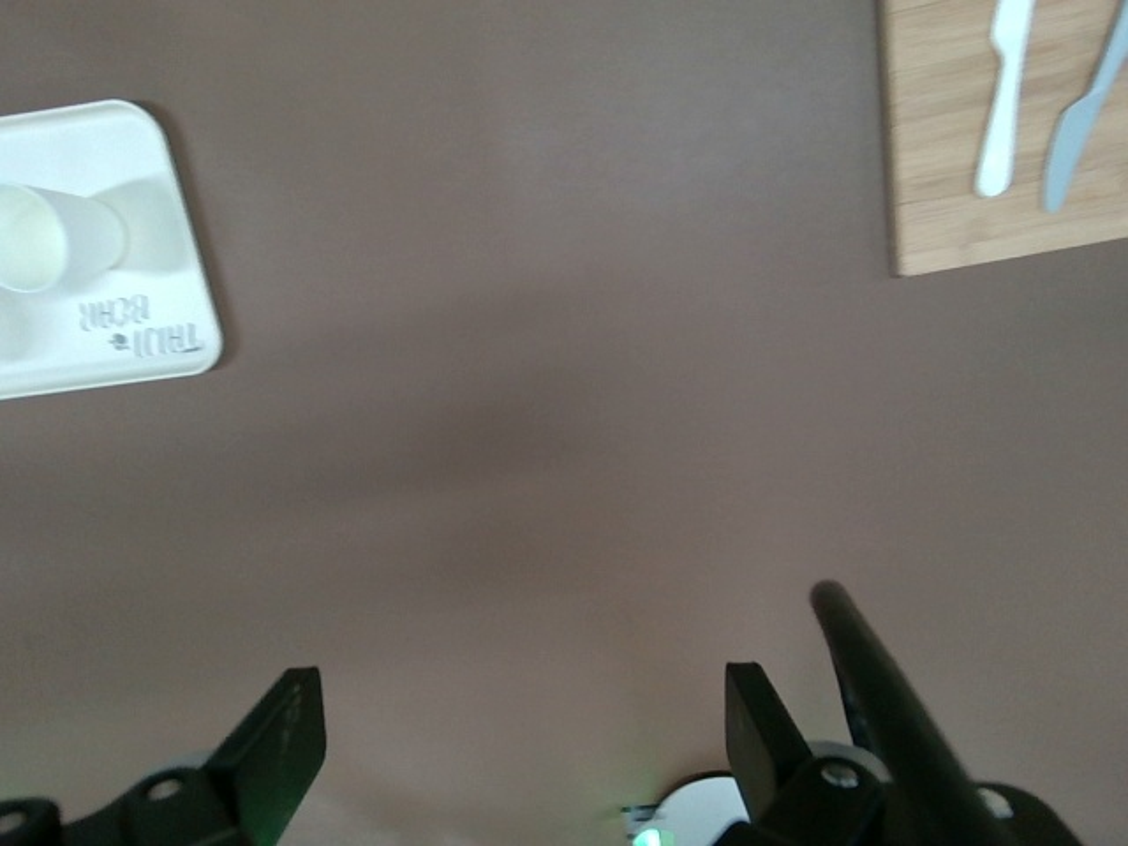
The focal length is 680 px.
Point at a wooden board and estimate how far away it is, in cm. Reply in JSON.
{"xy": [942, 62], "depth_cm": 48.1}
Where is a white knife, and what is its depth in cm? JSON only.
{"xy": [1000, 133], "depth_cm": 49.2}
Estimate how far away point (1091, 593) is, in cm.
61.3
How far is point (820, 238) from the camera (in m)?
0.535
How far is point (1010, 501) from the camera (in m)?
0.591
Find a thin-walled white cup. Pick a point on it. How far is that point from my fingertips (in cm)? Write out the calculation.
Where the fingertips would meet: pixel (523, 674), depth ~ 16.4 cm
Thin-walled white cup: pixel (60, 238), depth ~ 51.4 cm
Ahead = object depth - fingertip depth = 51.4 - 16.4 = 35.0 cm
Right of the fingertips ~ -37.6 cm
Down from the fingertips ~ -20.2 cm
Total distance = sqrt(ahead**2 + right**2 + down**2) = sqrt(35.0**2 + (-37.6)**2 + (-20.2)**2) = 55.2 cm
